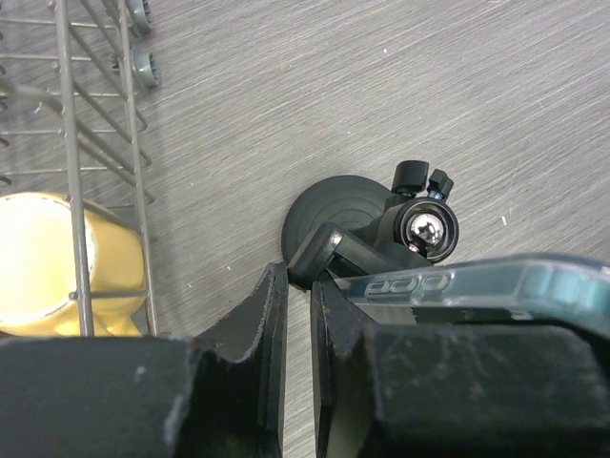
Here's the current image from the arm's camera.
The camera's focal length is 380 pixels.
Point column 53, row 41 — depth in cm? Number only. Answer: 32.4
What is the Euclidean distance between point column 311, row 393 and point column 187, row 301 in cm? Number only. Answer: 12.5
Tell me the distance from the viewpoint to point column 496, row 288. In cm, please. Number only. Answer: 6.7
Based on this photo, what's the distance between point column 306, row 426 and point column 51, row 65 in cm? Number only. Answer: 37.4
